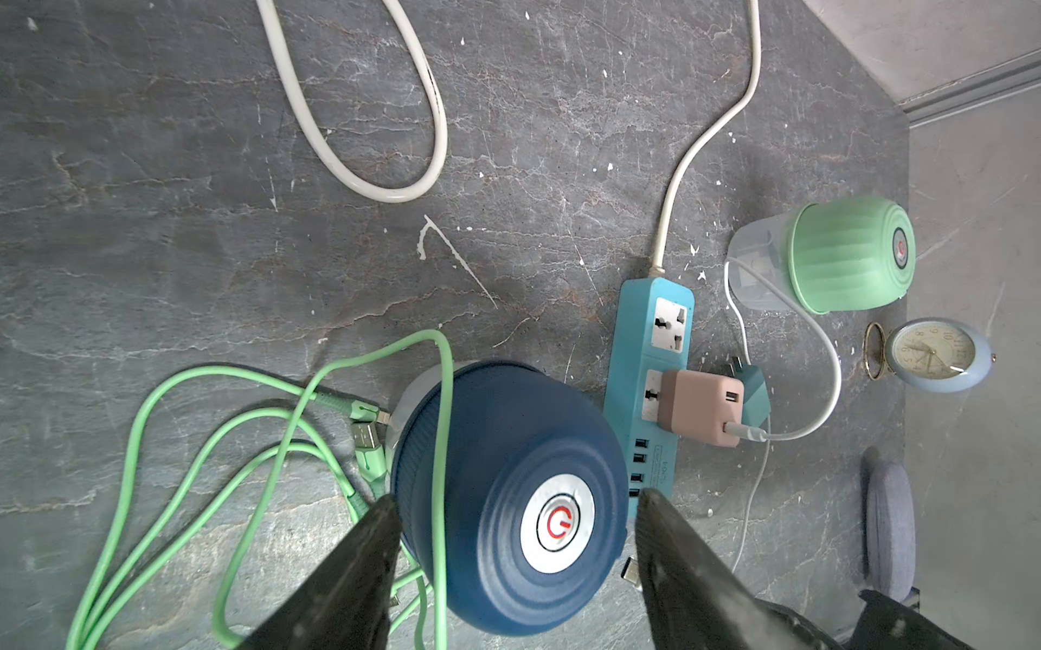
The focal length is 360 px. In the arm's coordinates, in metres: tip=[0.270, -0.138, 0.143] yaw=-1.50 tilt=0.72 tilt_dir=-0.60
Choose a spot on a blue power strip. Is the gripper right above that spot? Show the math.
Blue power strip: at (656, 303)
Going straight down, the gripper lands at: (495, 494)
Error right in the image: about 0.164 m
Error up in the image: about 0.068 m
Image right, in the arm's axes = (cos(yaw), sin(yaw)) = (cos(-1.50), sin(-1.50)) = (0.071, -0.997)
Image up, in the arm's axes = (-sin(yaw), cos(yaw)) = (0.997, 0.071)
Move = error right * image right + error up * image up = 0.164 * (0.071, -0.997) + 0.068 * (0.997, 0.071) = (0.079, -0.159) m
Goal = tip + move = (0.270, -0.138) + (0.079, -0.159) = (0.349, -0.297) m
Length of the move = sqrt(0.079^2 + (-0.159)^2) = 0.178 m
Lined up (within 0.02 m)? 0.178 >= 0.02, so no
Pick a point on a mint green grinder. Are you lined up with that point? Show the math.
Mint green grinder: at (833, 253)
Going straight down, the gripper lands at: (495, 494)
Error right in the image: about 0.290 m
Error up in the image: about 0.103 m
Image right, in the arm's axes = (cos(yaw), sin(yaw)) = (cos(-1.50), sin(-1.50)) = (0.071, -0.997)
Image up, in the arm's axes = (-sin(yaw), cos(yaw)) = (0.997, 0.071)
Move = error right * image right + error up * image up = 0.290 * (0.071, -0.997) + 0.103 * (0.997, 0.071) = (0.123, -0.282) m
Goal = tip + move = (0.270, -0.138) + (0.123, -0.282) = (0.393, -0.420) m
Length of the move = sqrt(0.123^2 + (-0.282)^2) = 0.308 m
Lined up (within 0.02 m)? 0.308 >= 0.02, so no
